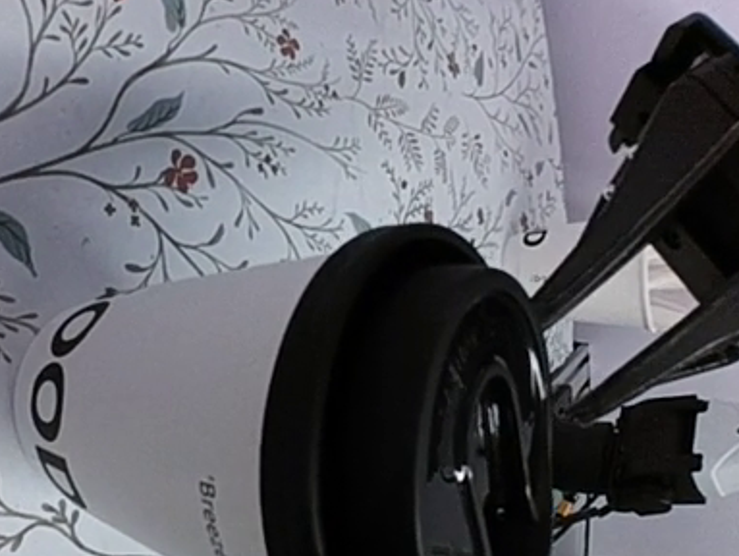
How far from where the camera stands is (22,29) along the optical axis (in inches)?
6.42

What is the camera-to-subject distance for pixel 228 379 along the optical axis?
10.5 centimetres

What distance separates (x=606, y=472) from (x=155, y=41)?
17.68 inches

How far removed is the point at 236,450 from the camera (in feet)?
0.324

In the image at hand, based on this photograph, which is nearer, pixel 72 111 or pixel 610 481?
pixel 72 111

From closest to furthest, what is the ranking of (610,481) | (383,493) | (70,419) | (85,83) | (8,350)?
1. (383,493)
2. (70,419)
3. (8,350)
4. (85,83)
5. (610,481)

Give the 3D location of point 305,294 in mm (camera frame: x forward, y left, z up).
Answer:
(107, 10, -3)

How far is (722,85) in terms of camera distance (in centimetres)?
15.5

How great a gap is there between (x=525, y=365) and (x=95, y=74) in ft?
0.501

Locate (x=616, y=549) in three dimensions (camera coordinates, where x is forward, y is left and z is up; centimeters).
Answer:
(73.4, -31.3, -33.2)

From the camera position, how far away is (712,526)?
26.39 inches

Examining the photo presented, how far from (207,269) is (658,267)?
34.6 centimetres

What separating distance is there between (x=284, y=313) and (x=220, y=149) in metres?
0.144

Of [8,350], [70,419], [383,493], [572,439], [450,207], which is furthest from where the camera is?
[572,439]

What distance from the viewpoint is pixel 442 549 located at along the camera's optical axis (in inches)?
3.97

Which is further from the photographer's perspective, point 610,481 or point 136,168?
point 610,481

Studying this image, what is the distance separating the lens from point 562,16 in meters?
0.671

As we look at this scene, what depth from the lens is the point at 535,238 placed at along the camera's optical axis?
476 millimetres

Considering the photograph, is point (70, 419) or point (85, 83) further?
point (85, 83)

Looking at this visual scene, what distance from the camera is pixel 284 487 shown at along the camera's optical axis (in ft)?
0.301

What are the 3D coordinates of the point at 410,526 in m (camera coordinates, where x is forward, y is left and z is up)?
(0.092, -0.006, -0.036)

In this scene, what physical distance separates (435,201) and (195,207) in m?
0.192
